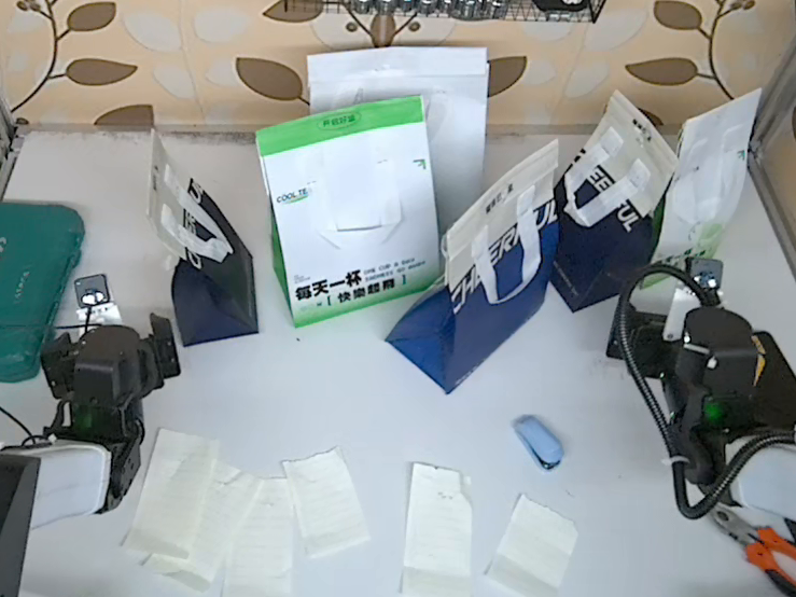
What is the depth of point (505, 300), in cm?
90.8
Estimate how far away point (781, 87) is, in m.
1.169
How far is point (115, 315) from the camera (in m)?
0.838
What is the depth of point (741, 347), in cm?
69.0
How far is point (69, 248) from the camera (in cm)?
104.6
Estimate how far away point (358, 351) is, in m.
1.000
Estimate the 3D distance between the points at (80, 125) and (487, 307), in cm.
72.2
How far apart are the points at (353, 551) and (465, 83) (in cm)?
56.3
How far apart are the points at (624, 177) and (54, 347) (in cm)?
66.1
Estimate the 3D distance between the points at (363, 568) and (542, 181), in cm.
45.6
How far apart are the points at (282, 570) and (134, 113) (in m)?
0.731
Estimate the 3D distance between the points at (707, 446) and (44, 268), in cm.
77.3
